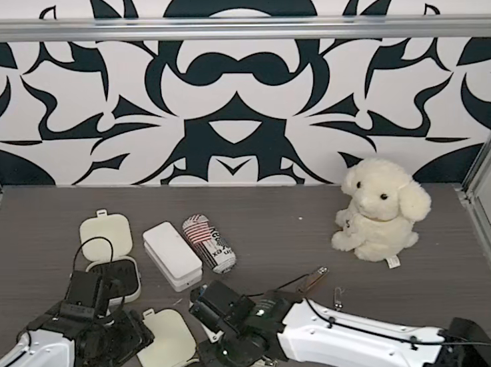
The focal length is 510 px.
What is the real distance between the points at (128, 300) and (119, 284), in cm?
26.4
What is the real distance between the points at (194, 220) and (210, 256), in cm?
10.5
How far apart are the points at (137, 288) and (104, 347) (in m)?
0.279
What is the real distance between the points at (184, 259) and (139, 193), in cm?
29.4
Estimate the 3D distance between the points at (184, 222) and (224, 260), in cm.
14.1
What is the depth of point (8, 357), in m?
0.562
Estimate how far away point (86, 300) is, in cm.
71.3
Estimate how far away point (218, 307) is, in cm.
67.6
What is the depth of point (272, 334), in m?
0.603
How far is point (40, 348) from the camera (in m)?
0.593
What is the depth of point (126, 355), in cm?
80.4
